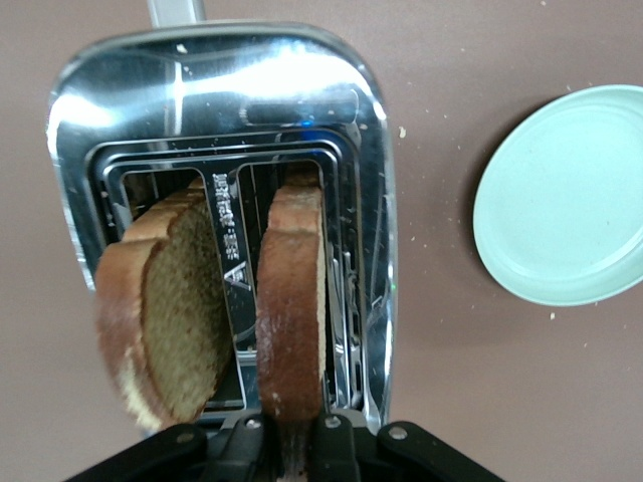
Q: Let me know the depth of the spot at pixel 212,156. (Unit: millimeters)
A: 164
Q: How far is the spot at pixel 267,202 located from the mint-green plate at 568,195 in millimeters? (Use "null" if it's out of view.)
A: 306
